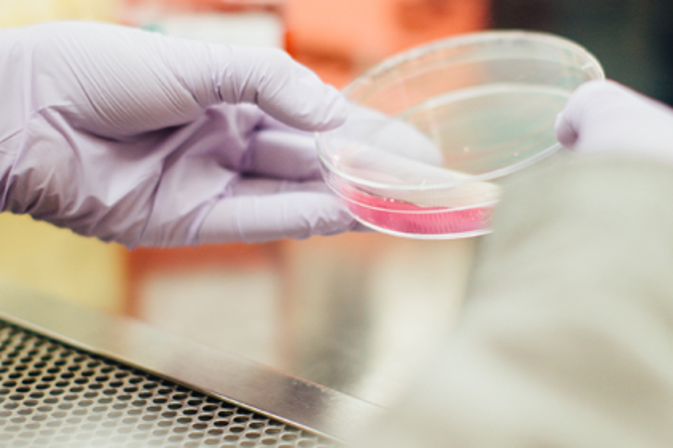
Q: Give me the depth of the petri dish at (452, 129). Tell me briefly.
A: Its depth is about 14.9 inches.
Q: Whats the length of the petri dish at (452, 129)
Tell me briefly.
A: It's 3.9 inches long.
